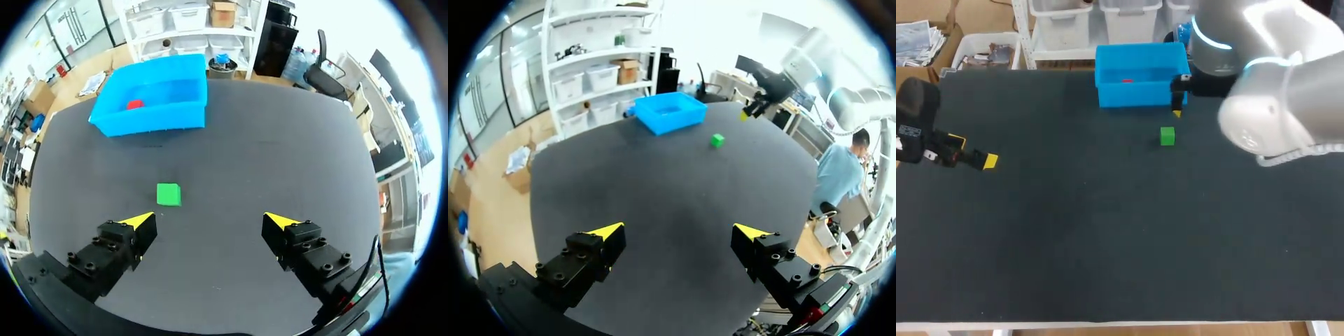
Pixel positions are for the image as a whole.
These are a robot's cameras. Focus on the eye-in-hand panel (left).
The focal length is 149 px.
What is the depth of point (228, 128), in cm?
27.1
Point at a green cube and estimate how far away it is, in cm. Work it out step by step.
Location: (168, 194)
Opposite edges: (169, 183), (169, 206)
Size in the image = 206 - 183 = 23 px
Physical size ≈ 3.1 cm
Depth = focal length × physical size / size in the image = 149 × 3.1 / 23 = 20.1 cm
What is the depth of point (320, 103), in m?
0.322
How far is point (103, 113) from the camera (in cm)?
23.0
